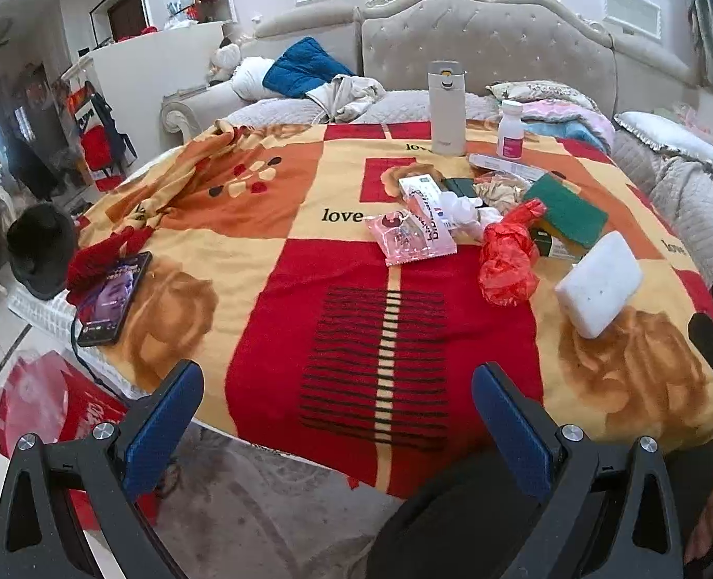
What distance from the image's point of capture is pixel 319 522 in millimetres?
544

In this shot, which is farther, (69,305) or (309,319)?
(69,305)

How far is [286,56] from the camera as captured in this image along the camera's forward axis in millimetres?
1514

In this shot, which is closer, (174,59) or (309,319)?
(309,319)

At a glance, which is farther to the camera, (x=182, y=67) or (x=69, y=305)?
(x=182, y=67)

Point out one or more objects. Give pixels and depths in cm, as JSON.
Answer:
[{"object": "blanket-covered counter", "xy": [238, 260], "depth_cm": 36.2}]

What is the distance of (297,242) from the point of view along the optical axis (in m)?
0.380

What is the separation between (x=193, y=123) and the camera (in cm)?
138.7

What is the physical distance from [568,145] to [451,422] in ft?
2.261

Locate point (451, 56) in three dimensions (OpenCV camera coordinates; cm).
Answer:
(51.7, -120.6, 129.9)

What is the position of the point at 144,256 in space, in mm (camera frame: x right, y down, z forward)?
(-302, -45, 383)

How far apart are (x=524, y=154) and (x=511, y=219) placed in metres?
0.336

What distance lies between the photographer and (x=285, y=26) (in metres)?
1.492

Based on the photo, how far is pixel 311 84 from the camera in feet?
4.840

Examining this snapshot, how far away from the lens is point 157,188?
464 millimetres

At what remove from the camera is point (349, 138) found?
2.060 ft

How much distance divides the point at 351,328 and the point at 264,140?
58.3cm

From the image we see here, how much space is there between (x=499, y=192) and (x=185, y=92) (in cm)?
183.9
